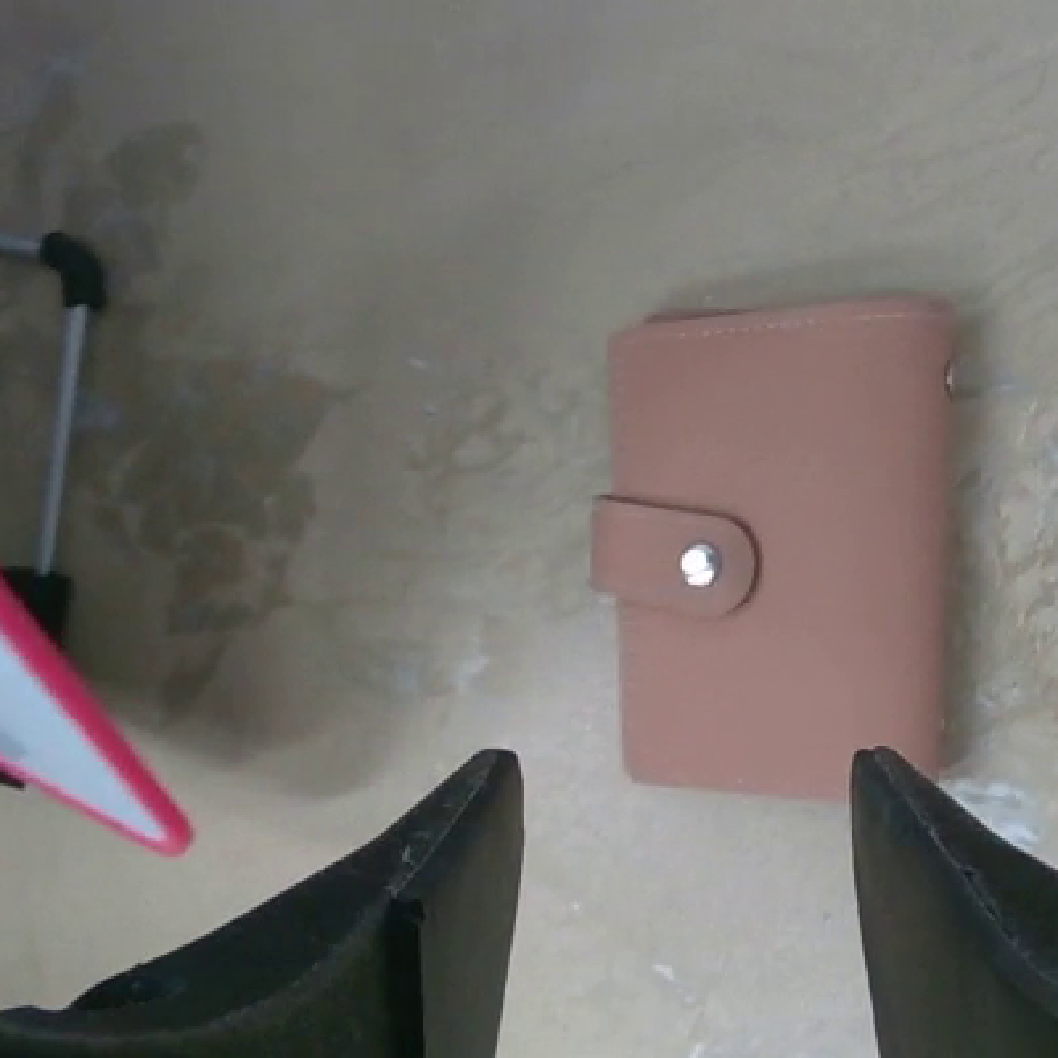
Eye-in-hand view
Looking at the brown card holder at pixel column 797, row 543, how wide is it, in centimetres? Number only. 7.9
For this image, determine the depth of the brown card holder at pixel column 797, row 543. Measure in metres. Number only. 0.240
